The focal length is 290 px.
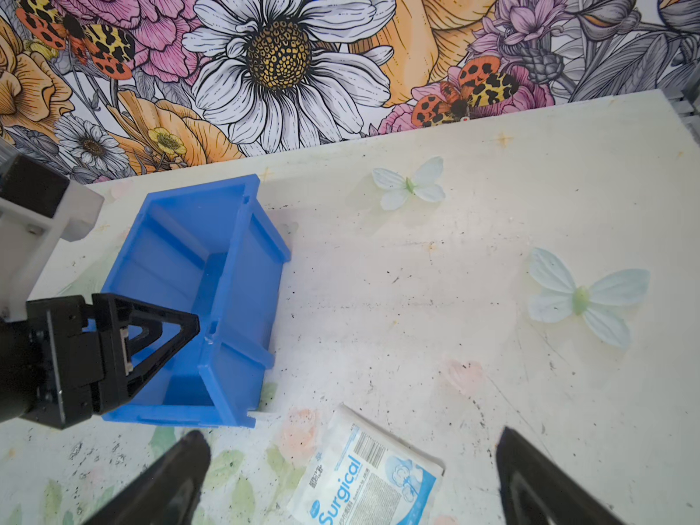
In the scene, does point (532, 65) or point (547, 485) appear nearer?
point (547, 485)

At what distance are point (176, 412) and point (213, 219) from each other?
0.706ft

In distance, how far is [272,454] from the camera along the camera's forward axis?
29.1 centimetres

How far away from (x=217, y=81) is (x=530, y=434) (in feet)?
1.93

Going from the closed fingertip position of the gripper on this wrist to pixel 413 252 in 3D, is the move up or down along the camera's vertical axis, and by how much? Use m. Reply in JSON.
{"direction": "up", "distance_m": 0.065}

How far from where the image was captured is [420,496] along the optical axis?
24.0 centimetres

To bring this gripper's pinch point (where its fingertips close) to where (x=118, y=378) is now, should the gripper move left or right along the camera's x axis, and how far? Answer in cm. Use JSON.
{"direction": "left", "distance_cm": 14.1}

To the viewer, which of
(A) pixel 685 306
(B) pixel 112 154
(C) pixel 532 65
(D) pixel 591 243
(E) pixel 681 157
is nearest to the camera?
(A) pixel 685 306

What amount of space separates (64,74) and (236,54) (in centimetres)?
29.9

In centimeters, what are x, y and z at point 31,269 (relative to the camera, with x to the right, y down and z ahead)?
(-19.6, 0.4, 18.2)

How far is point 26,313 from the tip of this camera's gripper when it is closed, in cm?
21.4

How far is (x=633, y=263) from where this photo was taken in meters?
0.30

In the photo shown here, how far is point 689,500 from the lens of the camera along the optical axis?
0.682 feet

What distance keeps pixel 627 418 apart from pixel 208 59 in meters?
0.63

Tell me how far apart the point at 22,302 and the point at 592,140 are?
579mm

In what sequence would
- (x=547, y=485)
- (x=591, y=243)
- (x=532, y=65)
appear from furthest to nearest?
(x=532, y=65)
(x=591, y=243)
(x=547, y=485)

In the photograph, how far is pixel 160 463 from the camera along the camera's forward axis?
0.242 feet

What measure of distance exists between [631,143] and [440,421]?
1.305 ft

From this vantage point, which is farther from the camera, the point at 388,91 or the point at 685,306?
the point at 388,91

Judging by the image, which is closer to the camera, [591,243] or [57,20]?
[591,243]

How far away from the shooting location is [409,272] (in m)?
0.36

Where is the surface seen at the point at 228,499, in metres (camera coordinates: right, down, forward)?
(-0.120, 0.218, 0.280)

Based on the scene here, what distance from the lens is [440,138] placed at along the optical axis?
45.5 cm

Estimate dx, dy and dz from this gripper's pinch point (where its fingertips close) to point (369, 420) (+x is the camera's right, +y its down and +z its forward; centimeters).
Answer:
(2.0, 9.3, 19.4)

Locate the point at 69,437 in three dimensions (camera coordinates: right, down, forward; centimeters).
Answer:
(-34.7, 20.2, 35.6)

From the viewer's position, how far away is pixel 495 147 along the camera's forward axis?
420 mm

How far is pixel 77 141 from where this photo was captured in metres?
0.59
